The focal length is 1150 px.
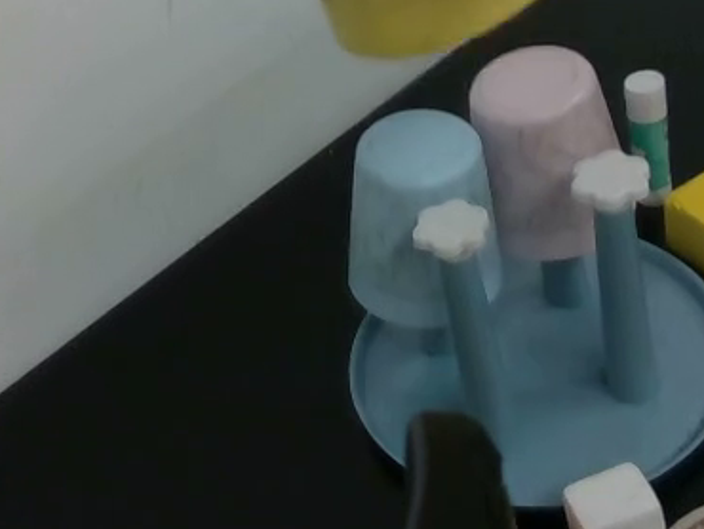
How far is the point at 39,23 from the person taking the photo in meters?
0.632

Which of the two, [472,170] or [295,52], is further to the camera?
[295,52]

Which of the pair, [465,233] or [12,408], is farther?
[12,408]

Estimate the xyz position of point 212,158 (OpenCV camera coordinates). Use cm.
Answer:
(-9.3, -7.1, 76.6)

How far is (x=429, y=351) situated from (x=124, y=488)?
183 mm

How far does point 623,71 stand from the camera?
830 mm

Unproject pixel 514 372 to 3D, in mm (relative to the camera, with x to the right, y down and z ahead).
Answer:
(87, 57, 635)

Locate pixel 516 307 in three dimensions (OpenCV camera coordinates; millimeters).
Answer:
(93, 24, 671)

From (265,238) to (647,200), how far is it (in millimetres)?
241

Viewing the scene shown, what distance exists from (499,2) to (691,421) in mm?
320

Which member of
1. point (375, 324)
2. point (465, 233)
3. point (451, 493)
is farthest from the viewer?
point (375, 324)

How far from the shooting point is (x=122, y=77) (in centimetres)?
68.9

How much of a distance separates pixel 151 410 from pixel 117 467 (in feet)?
0.138

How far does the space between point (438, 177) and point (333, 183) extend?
0.921ft

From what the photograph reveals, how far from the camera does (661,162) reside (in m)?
0.697

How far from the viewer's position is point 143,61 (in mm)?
697

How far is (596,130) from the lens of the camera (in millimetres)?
562

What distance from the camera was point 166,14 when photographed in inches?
27.40

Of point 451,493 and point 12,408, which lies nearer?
point 451,493

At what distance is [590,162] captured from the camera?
52.6 centimetres

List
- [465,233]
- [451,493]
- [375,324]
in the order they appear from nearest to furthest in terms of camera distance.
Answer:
[451,493]
[465,233]
[375,324]

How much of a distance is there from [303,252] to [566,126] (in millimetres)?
243

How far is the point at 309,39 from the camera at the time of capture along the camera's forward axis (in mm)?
794
